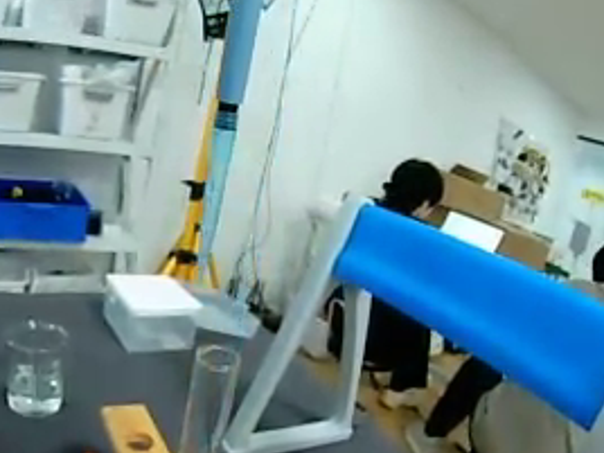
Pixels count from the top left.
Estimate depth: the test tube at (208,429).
Around 8.0 in.

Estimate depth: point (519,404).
Around 47.9 in.

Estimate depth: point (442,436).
Around 70.4 in.

